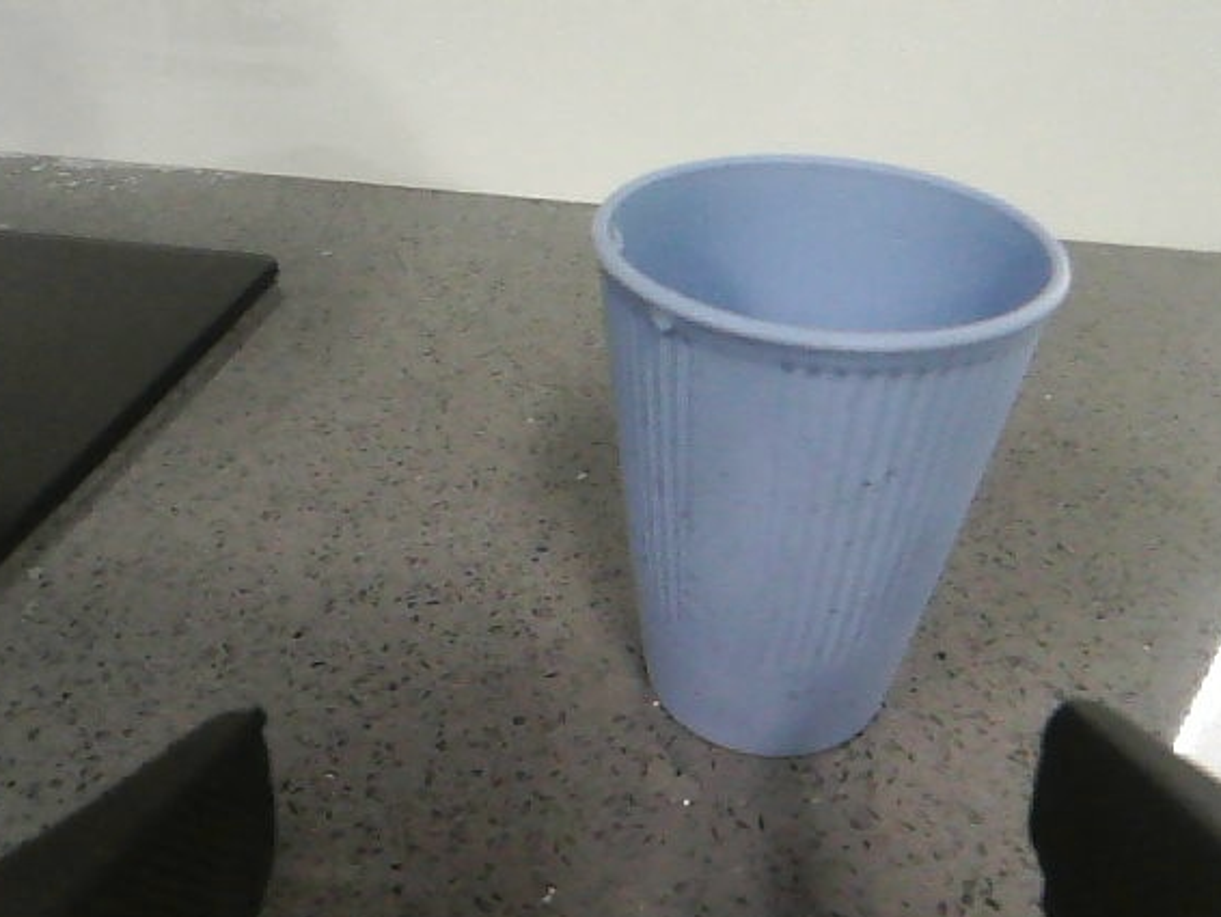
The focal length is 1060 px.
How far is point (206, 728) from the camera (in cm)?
9.8
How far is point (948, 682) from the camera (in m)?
0.247
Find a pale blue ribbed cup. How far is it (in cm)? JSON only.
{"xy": [816, 426], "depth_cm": 15.7}
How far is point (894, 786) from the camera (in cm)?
22.0
